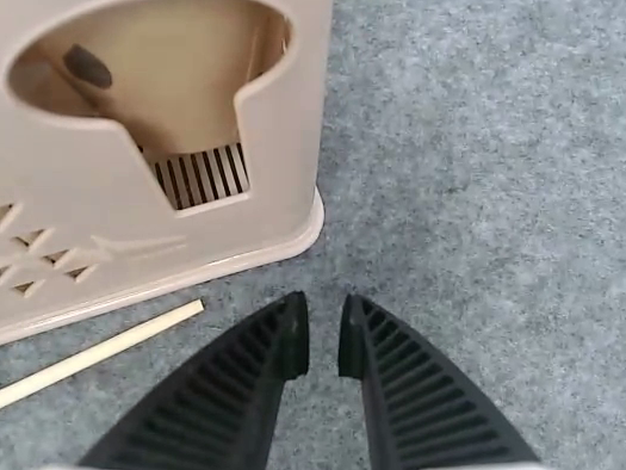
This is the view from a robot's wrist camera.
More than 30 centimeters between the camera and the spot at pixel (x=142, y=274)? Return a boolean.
False
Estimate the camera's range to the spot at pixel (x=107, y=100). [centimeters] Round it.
12
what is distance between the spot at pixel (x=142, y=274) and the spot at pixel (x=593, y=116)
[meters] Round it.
0.20
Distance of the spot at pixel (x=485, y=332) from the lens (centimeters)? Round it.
20
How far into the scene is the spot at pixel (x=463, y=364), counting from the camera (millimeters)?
195
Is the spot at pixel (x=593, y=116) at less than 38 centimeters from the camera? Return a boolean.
True
